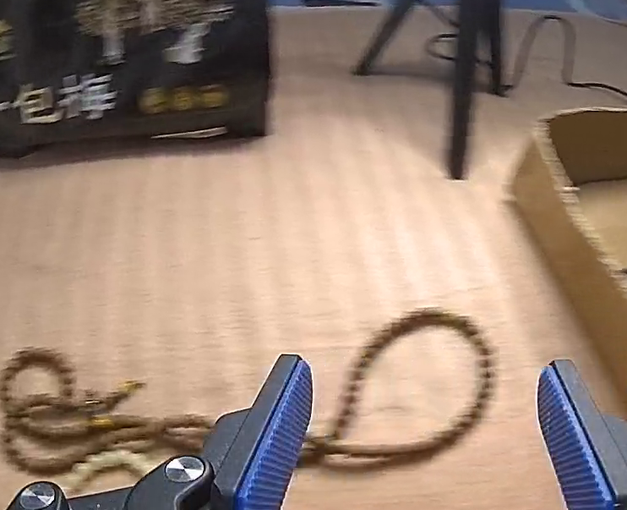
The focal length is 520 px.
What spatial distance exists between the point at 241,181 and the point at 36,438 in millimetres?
197

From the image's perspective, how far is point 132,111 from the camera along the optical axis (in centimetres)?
31.8

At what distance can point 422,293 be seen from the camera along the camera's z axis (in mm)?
280

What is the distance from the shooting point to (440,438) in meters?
0.226

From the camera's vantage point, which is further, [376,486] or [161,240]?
[161,240]

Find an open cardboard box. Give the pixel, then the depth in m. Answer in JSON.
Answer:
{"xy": [589, 245], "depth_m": 0.228}

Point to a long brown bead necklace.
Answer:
(182, 432)

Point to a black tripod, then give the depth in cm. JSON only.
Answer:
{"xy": [471, 17], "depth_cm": 29.1}

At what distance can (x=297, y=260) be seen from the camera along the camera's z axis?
0.292 meters

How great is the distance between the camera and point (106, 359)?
0.828 ft

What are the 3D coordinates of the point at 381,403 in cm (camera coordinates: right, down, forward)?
(3.1, 7.1, 24.1)

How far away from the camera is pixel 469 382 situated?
0.812 ft

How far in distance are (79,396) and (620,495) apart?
9.56 inches

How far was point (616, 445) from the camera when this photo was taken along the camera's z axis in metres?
0.075

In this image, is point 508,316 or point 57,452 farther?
point 508,316

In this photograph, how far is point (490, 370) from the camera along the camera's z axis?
9.77 inches

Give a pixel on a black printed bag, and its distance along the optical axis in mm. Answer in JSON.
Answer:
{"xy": [107, 51], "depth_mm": 294}

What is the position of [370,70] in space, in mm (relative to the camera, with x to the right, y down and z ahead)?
(44, -152, 412)

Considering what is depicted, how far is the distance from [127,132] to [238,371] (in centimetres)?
18.2

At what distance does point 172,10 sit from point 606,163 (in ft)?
1.005

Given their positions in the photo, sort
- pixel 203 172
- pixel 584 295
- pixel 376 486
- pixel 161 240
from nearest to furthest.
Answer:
pixel 376 486, pixel 584 295, pixel 161 240, pixel 203 172
